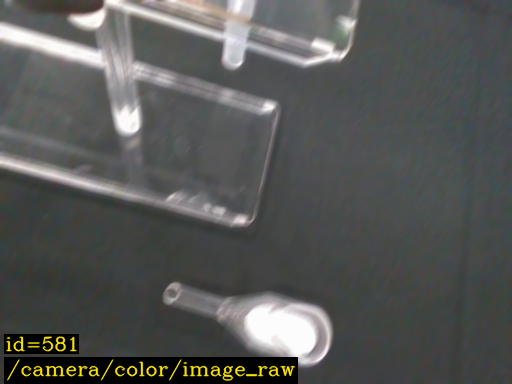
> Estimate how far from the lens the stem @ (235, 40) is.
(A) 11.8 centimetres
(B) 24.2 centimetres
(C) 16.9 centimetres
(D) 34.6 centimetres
C
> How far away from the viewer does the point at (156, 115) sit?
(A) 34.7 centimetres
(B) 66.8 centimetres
A
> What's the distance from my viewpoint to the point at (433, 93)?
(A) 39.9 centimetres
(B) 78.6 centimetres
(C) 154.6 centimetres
A
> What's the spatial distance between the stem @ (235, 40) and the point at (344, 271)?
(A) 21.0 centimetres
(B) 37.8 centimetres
A
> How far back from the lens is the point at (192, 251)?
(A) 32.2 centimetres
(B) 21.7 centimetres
A
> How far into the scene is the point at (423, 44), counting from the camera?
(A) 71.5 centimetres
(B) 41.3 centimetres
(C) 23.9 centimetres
B
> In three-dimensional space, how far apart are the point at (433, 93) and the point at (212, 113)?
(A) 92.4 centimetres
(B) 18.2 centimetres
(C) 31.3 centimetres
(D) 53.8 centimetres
B
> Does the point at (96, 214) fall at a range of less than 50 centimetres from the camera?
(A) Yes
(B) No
A
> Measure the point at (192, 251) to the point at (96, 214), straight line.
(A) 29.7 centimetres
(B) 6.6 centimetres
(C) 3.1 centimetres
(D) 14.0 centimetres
B
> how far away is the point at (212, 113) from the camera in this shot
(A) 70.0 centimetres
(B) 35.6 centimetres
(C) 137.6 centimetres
B
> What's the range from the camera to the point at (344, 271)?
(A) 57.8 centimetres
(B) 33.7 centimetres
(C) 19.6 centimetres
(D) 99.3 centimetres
B
